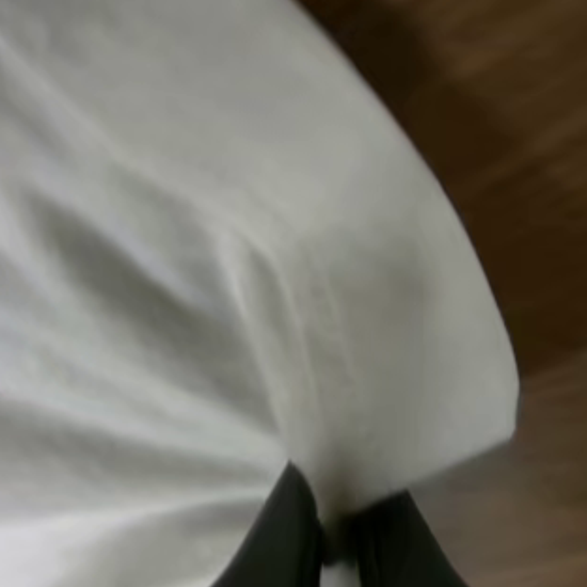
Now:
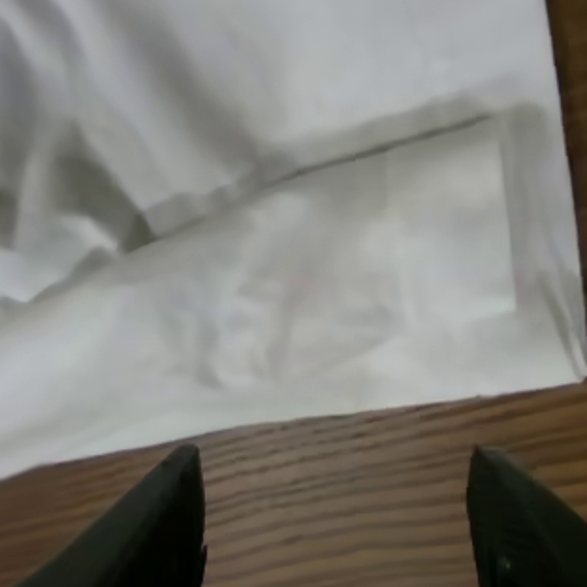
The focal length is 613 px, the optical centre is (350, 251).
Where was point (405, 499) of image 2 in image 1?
out of view
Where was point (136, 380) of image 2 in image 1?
out of view
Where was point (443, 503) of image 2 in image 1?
out of view
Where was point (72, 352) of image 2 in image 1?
out of view
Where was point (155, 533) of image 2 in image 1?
on the gripper
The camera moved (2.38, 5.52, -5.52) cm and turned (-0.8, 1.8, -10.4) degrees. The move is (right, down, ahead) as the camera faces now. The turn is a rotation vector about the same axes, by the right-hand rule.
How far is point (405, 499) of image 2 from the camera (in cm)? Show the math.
In image 1: out of view, so can't triangulate
Depth ≈ 19.1 cm
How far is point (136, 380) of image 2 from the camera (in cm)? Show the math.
In image 1: out of view, so can't triangulate
Depth ≈ 17.9 cm
